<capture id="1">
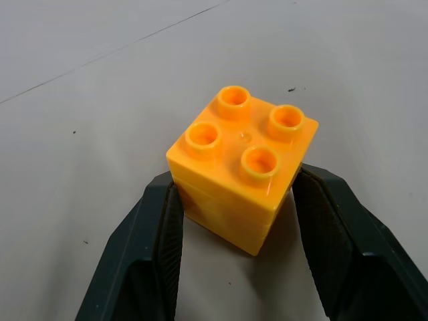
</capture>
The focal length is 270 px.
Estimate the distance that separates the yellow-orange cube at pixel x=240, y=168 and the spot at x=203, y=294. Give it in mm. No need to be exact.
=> about 43 millimeters
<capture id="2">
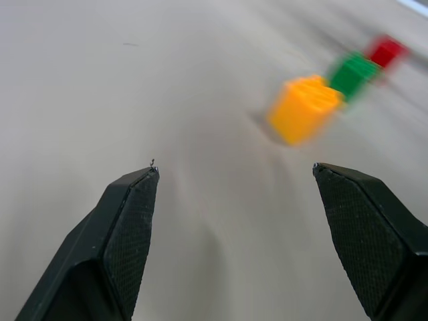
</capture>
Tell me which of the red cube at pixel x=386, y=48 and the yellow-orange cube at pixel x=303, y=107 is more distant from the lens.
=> the red cube
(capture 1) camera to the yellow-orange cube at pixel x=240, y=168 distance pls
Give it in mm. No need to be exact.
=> about 70 millimeters
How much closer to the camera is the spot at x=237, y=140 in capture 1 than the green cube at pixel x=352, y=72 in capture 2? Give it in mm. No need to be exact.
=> 141 millimeters
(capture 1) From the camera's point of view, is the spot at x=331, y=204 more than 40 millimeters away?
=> yes
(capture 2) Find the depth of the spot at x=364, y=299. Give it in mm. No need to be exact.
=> about 70 millimeters
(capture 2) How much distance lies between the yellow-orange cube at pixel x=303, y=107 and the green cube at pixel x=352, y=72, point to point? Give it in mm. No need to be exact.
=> about 78 millimeters
